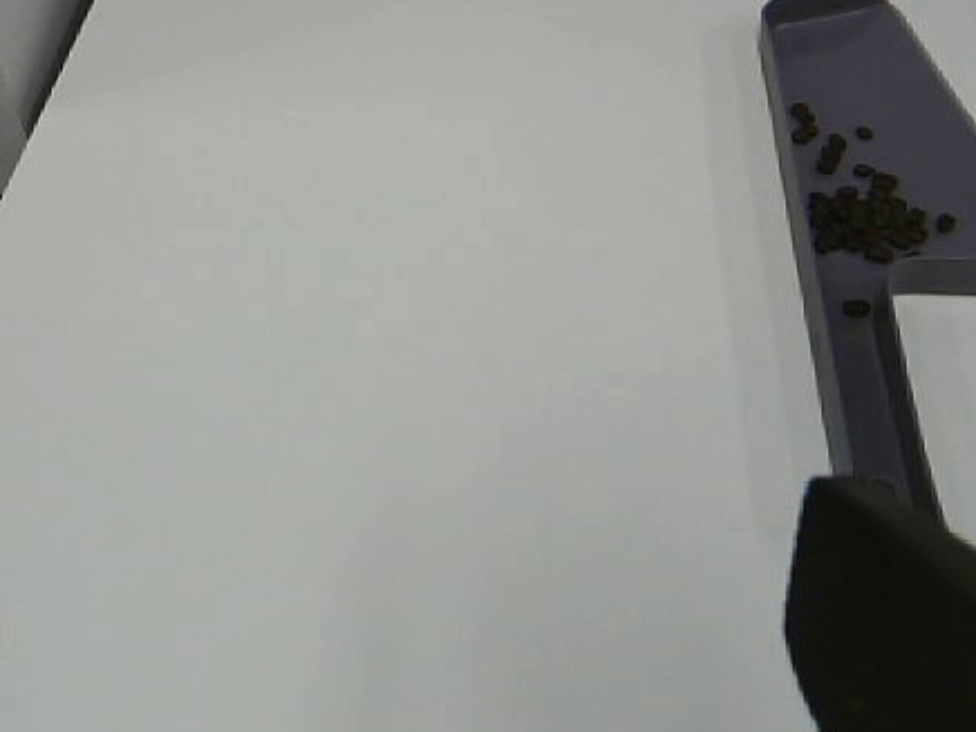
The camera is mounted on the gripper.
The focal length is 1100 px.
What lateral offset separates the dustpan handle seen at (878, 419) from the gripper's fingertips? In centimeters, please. About 19.3 centimeters right, I think.
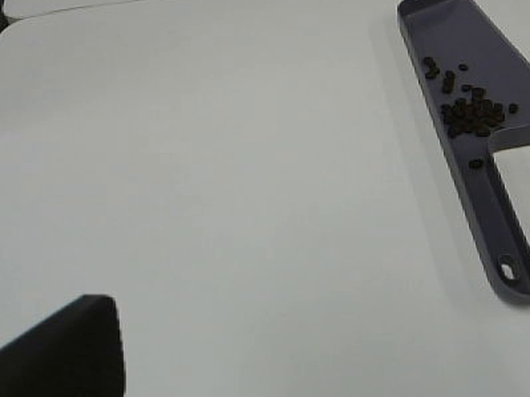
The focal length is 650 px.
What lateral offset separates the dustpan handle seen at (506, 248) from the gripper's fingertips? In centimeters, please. About 10.4 centimeters right, I think.
